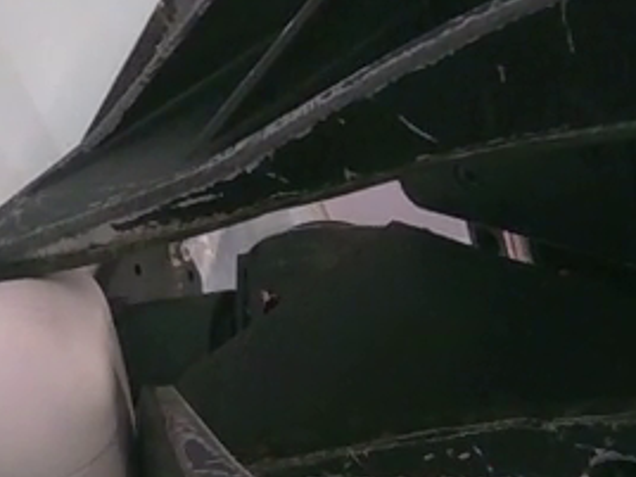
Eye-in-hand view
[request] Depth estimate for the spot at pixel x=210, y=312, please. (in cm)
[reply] 43.3
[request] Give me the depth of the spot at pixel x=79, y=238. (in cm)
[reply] 13.4
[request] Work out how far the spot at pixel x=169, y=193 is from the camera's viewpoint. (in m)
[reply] 0.133
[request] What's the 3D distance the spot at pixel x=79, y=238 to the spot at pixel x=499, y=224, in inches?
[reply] 3.0
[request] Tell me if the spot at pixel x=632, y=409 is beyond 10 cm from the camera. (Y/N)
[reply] Y.
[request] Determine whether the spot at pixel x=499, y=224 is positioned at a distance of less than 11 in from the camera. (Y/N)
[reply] Y.
